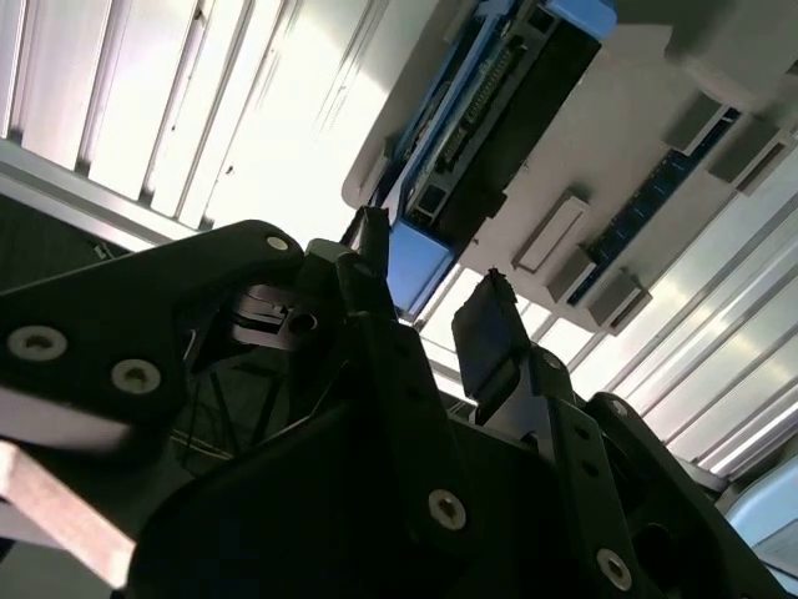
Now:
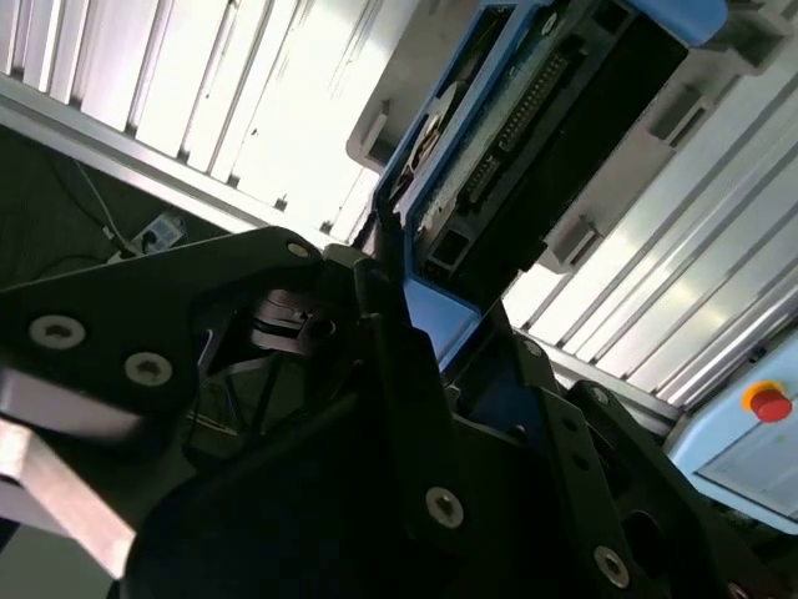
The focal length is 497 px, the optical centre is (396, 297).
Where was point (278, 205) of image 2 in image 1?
hidden
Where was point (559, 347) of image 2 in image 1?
hidden
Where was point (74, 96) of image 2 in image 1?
[13, 128]
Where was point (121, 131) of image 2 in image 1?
[71, 170]
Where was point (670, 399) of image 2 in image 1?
[715, 467]
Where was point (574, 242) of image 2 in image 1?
[615, 301]
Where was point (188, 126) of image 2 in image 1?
[151, 163]
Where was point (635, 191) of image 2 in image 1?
[685, 239]
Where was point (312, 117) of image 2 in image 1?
[299, 153]
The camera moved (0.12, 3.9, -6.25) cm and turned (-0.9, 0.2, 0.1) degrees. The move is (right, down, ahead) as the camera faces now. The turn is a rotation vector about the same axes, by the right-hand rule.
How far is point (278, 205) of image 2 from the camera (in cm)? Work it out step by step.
Match in image 1: hidden, so can't triangulate
Depth: about 39.5 cm
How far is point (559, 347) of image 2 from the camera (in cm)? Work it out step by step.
Match in image 1: hidden, so can't triangulate
Depth: about 46.4 cm
